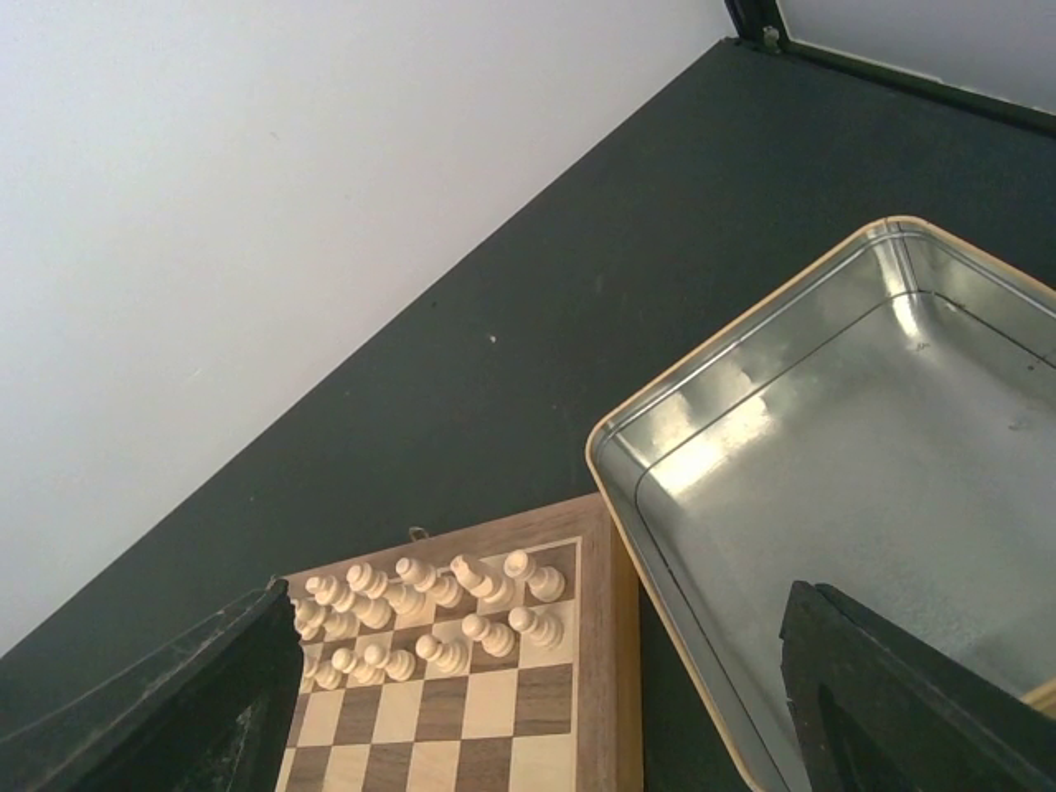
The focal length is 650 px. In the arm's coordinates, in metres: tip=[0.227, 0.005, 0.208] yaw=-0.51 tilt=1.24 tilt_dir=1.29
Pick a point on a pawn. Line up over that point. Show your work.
Pawn: pixel (540, 627)
Going straight down, the gripper lands: below the image
Gap right in the image ≈ -0.113 m
Gap up in the image ≈ 0.081 m
Image right, in the arm's axes = (cos(yaw), sin(yaw)) = (cos(-0.51), sin(-0.51)) = (0.873, -0.488)
Image up, in the arm's axes = (-sin(yaw), cos(yaw)) = (0.488, 0.873)
Move = gap right * image right + gap up * image up = -0.113 * (0.873, -0.488) + 0.081 * (0.488, 0.873) = (-0.059, 0.126) m
Target = tip + move = (0.227, 0.005) + (-0.059, 0.126) = (0.168, 0.131) m
Length of the move = sqrt((-0.059)^2 + 0.126^2) = 0.139 m
Already lined up (within 0.02 m)? 0.139 >= 0.02, so no
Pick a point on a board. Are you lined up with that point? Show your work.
Board: pixel (537, 718)
Going straight down, the gripper lands: below the image
Gap right in the image ≈ -0.120 m
Gap up in the image ≈ 0.044 m
Image right, in the arm's axes = (cos(yaw), sin(yaw)) = (cos(-0.51), sin(-0.51)) = (0.873, -0.488)
Image up, in the arm's axes = (-sin(yaw), cos(yaw)) = (0.488, 0.873)
Move = gap right * image right + gap up * image up = -0.120 * (0.873, -0.488) + 0.044 * (0.488, 0.873) = (-0.083, 0.097) m
Target = tip + move = (0.227, 0.005) + (-0.083, 0.097) = (0.144, 0.102) m
Length of the move = sqrt((-0.083)^2 + 0.097^2) = 0.128 m
Lined up (within 0.02 m)? 0.128 >= 0.02, so no
